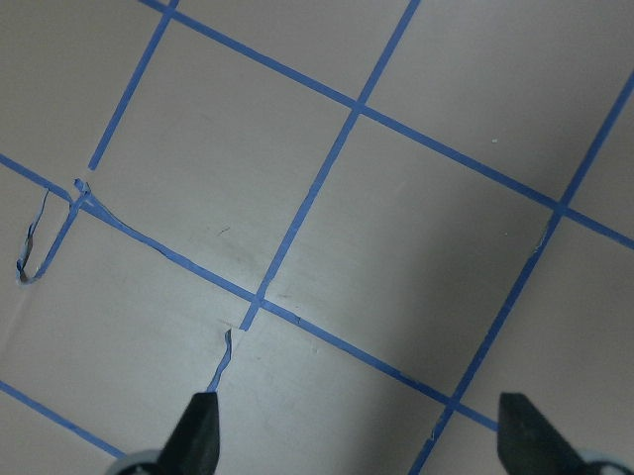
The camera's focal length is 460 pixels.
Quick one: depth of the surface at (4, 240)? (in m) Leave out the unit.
0.541
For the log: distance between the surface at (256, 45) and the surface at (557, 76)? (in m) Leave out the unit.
0.326
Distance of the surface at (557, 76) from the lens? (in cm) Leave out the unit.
48.4
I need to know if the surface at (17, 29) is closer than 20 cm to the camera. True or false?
false
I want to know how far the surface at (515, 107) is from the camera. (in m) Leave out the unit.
0.488
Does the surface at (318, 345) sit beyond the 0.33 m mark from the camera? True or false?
true
